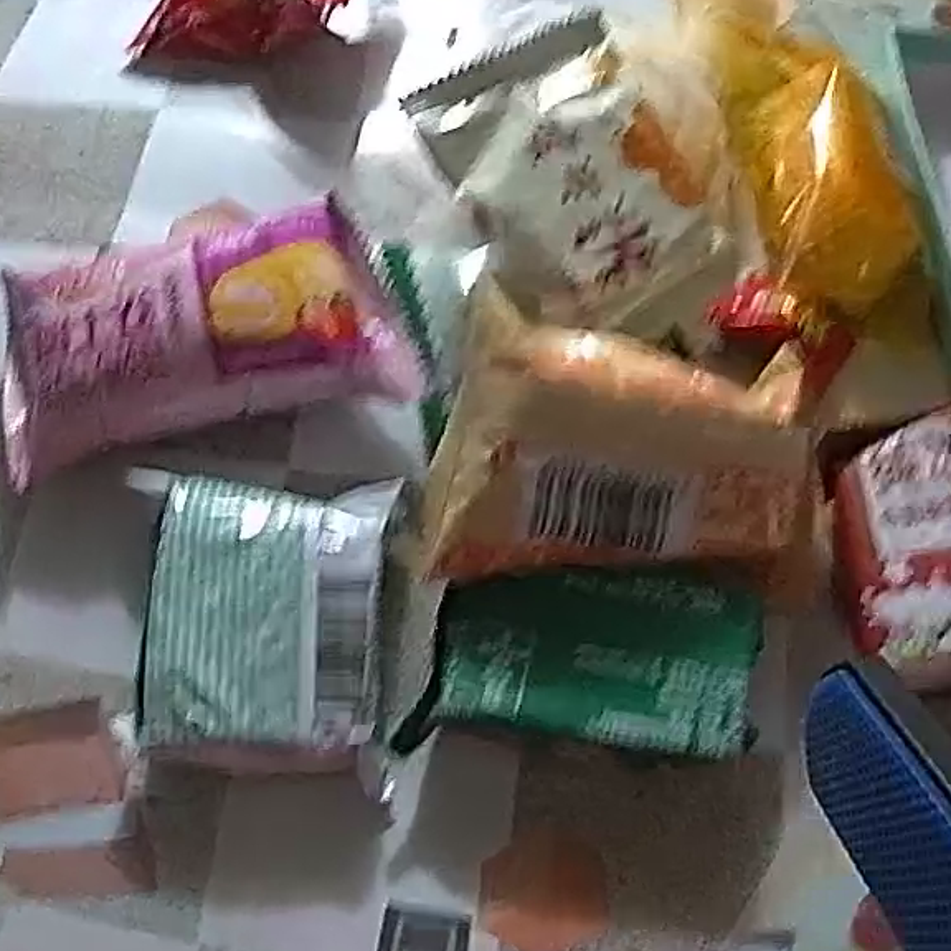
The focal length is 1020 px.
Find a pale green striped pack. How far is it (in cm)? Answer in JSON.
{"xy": [263, 628], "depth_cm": 21.7}
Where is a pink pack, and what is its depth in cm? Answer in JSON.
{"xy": [197, 335], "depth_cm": 24.6}
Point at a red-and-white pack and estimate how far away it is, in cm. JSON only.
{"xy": [932, 545], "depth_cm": 21.7}
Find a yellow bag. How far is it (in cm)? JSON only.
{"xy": [816, 162], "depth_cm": 27.0}
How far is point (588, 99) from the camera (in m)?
0.257
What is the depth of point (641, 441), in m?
0.213
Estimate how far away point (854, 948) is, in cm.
19.5
